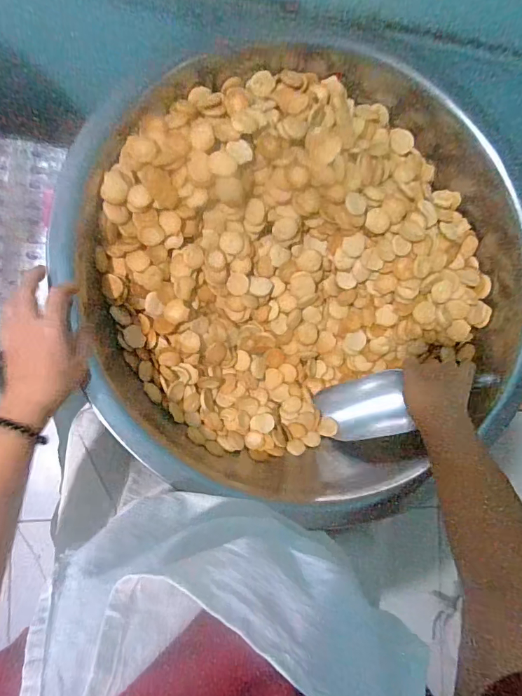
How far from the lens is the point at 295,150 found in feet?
1.955

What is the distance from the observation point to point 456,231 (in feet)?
2.214

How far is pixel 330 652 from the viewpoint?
0.665 ft

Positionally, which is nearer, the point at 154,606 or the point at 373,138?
the point at 154,606

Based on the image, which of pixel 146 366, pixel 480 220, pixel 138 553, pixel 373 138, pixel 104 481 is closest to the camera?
pixel 138 553

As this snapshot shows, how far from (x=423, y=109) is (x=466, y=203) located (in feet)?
0.511

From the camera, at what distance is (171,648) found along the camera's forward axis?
20.7cm

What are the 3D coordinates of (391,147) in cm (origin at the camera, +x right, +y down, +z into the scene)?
(18.4, -27.9, 67.5)

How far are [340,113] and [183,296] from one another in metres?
0.333

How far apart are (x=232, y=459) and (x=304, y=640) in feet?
1.348

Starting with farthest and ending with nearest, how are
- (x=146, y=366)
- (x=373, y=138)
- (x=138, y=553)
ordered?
(x=373, y=138) > (x=146, y=366) > (x=138, y=553)

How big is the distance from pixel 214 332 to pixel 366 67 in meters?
0.436

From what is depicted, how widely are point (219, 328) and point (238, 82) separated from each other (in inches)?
13.21

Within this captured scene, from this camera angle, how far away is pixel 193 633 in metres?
0.215

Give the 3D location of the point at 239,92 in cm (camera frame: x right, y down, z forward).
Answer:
(-3.3, -32.4, 60.7)

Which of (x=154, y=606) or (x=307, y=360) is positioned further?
(x=307, y=360)

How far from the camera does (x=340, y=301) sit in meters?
0.663

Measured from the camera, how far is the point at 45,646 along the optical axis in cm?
18.6

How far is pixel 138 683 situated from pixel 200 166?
1.761 ft

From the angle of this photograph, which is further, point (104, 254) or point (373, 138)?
point (373, 138)

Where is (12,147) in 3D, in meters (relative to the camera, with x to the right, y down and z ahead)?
(-0.379, -0.292, 0.658)

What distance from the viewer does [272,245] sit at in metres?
0.634

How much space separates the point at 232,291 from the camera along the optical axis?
24.87 inches
